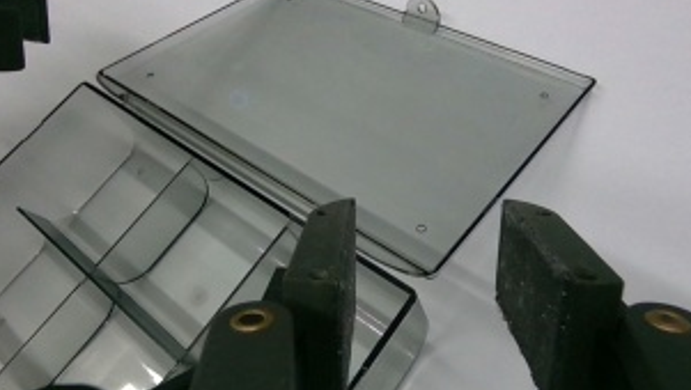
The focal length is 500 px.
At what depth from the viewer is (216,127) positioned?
0.847 feet

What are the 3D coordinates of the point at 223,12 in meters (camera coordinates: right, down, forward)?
(-0.070, -0.107, 0.301)

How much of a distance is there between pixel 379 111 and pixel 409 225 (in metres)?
0.062

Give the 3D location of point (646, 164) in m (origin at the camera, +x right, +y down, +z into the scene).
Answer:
(0.116, -0.012, 0.184)

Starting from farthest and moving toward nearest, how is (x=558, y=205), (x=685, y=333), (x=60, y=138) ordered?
(x=60, y=138)
(x=558, y=205)
(x=685, y=333)

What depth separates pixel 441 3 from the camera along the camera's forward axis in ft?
0.836

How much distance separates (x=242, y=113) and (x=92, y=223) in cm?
8.9

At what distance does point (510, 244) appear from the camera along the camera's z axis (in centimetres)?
9.4

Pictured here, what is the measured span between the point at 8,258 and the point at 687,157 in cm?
29.3

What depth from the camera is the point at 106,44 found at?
31.9 centimetres

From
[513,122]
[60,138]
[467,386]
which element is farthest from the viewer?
[60,138]

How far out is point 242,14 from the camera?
29.5 centimetres

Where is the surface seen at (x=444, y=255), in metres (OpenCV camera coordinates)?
(0.038, 0.023, 0.189)

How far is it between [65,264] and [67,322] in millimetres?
33

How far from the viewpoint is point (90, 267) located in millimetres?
212

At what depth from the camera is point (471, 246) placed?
0.189 meters

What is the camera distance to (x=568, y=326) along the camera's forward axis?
0.071m

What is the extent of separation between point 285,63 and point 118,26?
0.130 meters

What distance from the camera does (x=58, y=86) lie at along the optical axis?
31.3 centimetres

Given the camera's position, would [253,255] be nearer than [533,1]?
Yes

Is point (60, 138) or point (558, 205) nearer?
point (558, 205)

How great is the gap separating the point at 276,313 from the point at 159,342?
149mm
